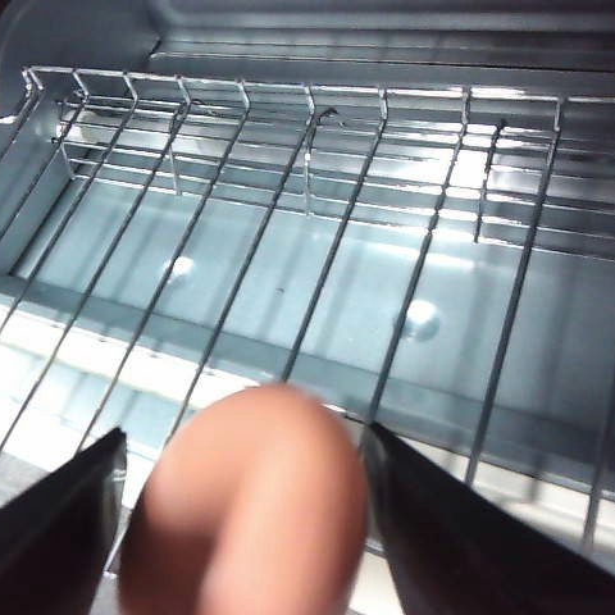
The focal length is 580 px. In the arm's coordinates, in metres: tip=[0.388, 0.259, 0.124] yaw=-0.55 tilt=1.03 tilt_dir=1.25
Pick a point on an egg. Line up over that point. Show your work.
Egg: at (253, 505)
Where the gripper would land: (249, 444)
Error right in the image: about 0.007 m
Error up in the image: about -0.019 m
Image right, in the arm's axes = (cos(yaw), sin(yaw)) = (cos(-0.55), sin(-0.55)) = (0.853, -0.523)
Image up, in the arm's axes = (-sin(yaw), cos(yaw)) = (0.523, 0.853)
Move = error right * image right + error up * image up = 0.007 * (0.853, -0.523) + (-0.019) * (0.523, 0.853) = (-0.004, -0.020) m
Goal = tip + move = (0.388, 0.259) + (-0.004, -0.020) = (0.384, 0.239) m
Distance to move = sqrt((-0.004)^2 + (-0.020)^2) = 0.02040 m
Lined up to begin with (within 0.02 m)? 0.02040 >= 0.02, so no
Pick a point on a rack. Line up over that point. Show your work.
Rack: at (337, 192)
Where the gripper would land: (249, 444)
Error right in the image: about 0.017 m
Error up in the image: about 0.129 m
Image right, in the arm's axes = (cos(yaw), sin(yaw)) = (cos(-0.55), sin(-0.55)) = (0.853, -0.523)
Image up, in the arm's axes = (-sin(yaw), cos(yaw)) = (0.523, 0.853)
Move = error right * image right + error up * image up = 0.017 * (0.853, -0.523) + 0.129 * (0.523, 0.853) = (0.082, 0.101) m
Goal = tip + move = (0.388, 0.259) + (0.082, 0.101) = (0.470, 0.360) m
Distance to move = sqrt(0.082^2 + 0.101^2) = 0.130 m
Lined up to begin with (within 0.02 m)? 0.130 >= 0.02, so no
